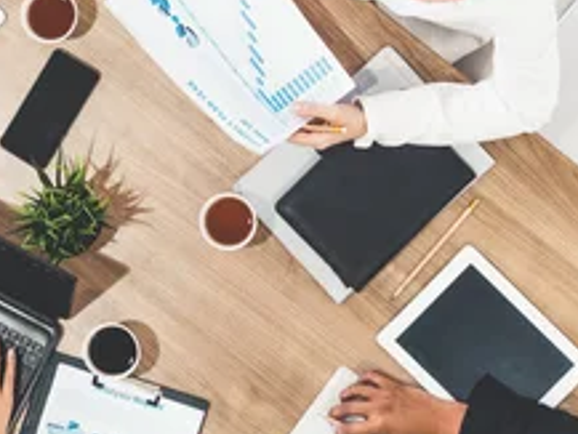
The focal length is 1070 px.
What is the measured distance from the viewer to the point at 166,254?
5.19ft

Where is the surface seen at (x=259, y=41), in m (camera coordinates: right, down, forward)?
(-0.04, -0.26, 1.60)

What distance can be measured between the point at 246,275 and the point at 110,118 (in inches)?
12.1

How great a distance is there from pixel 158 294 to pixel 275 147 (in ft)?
0.91

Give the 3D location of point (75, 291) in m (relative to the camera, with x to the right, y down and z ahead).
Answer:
(-0.31, 0.11, 1.56)

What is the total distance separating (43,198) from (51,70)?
0.20 m

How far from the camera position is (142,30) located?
1570 millimetres

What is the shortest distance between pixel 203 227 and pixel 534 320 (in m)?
0.50

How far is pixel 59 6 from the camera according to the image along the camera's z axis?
1.53 meters

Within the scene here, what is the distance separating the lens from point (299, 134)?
1.56 m

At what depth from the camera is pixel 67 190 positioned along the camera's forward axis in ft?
4.95

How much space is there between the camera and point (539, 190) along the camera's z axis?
65.1 inches

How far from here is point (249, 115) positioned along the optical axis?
1.58 meters

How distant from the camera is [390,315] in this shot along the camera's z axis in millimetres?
1631

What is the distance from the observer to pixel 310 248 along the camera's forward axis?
1.60 m

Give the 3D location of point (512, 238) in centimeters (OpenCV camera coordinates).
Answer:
(32, 3, 165)

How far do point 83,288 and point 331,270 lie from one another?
364mm

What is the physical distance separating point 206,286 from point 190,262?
0.04m
